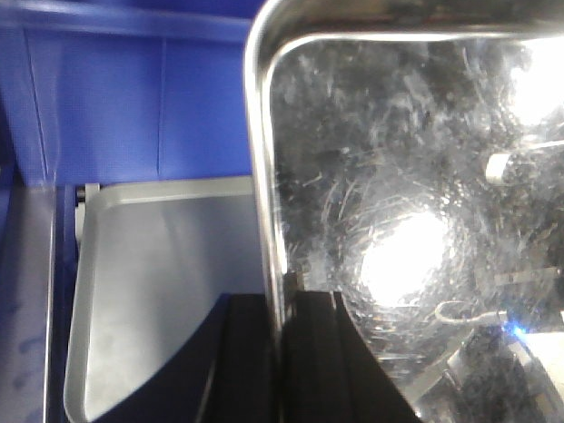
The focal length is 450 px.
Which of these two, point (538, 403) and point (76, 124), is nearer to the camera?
point (538, 403)

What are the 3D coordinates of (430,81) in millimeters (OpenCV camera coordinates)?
(55, -48, 165)

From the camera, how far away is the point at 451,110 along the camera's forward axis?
16.9cm

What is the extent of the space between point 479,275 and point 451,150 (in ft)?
0.16

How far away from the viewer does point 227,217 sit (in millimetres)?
440

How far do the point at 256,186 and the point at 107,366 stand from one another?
252 mm

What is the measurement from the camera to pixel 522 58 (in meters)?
0.18

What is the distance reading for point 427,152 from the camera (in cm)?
16.7

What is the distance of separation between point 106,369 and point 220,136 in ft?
0.75

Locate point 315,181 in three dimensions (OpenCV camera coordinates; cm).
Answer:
(1.1, -1.0, 15.2)

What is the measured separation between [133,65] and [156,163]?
0.11 meters

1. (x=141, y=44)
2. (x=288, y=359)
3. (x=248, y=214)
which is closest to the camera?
(x=288, y=359)

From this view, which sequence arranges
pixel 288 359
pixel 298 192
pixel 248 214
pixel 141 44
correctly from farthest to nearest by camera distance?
pixel 248 214, pixel 141 44, pixel 298 192, pixel 288 359

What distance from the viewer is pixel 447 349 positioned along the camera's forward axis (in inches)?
6.55

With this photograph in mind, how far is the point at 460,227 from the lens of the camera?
171 millimetres

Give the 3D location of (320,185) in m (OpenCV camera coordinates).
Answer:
(0.013, -0.009, 0.153)

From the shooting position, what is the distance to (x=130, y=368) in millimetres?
319

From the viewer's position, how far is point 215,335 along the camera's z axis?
0.308 ft

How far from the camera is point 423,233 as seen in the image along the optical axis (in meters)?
0.17

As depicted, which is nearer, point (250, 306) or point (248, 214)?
point (250, 306)

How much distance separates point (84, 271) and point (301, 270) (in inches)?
10.77

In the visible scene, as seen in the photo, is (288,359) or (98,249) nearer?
(288,359)

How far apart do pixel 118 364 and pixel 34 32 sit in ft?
0.81
